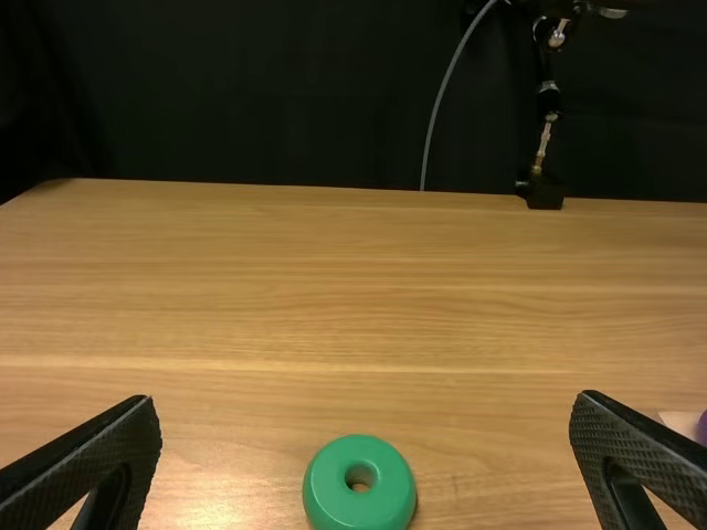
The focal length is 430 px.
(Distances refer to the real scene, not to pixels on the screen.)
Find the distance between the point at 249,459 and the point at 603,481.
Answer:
About 21.5 centimeters.
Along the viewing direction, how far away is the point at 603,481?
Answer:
About 7.0 centimeters.
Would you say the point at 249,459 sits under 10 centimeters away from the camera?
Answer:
No.
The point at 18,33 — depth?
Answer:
About 54.6 centimeters.
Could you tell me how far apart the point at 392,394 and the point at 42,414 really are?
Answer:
About 21.9 centimeters.
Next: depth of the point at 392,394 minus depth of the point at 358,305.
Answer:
About -8.5 centimeters.
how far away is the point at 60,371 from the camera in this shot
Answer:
About 29.2 centimeters.
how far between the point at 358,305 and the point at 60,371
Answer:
About 22.4 centimeters.
